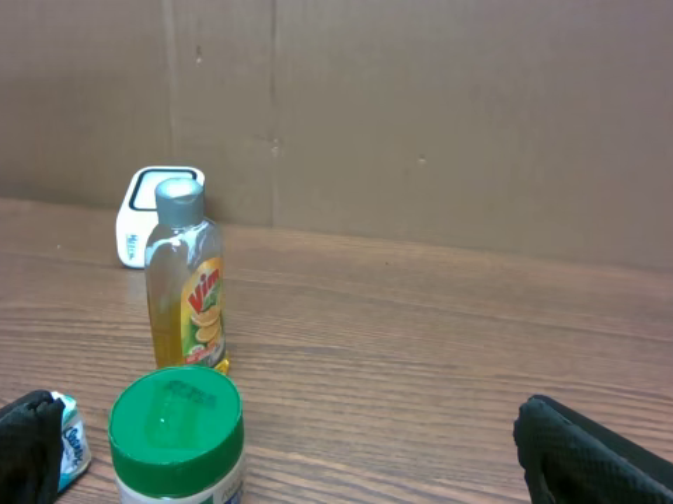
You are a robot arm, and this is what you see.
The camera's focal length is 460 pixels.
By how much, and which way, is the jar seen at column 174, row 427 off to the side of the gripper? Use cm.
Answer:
Left 5.9 cm.
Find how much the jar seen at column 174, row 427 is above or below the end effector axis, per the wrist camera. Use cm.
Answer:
Down 9.3 cm.
